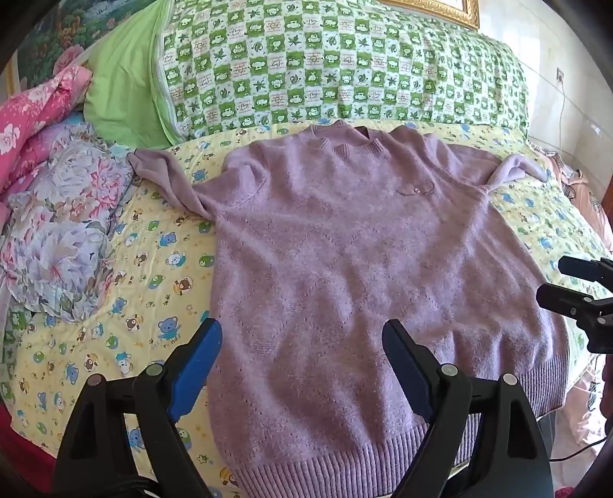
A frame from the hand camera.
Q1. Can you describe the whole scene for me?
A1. A dusty purple sweater lies on a bed covered by a pale yellow sheet with small cartoon characters, its sleeves stretched out to either side. Green checked bedding is piled behind it, and floral and pink fabrics are bunched up on the left. Black gripper parts show along the bottom and at the right, and part of a gold frame is visible at the top.

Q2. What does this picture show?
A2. A mauve knit sweater is spread out on a bed with a yellow cartoon-print sheet, with black robotic grippers reaching in from the bottom and right edges.

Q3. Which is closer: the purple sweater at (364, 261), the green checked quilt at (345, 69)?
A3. The purple sweater

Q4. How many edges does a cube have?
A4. Twelve edges

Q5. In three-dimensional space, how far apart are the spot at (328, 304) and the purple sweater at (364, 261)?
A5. 7.7 cm

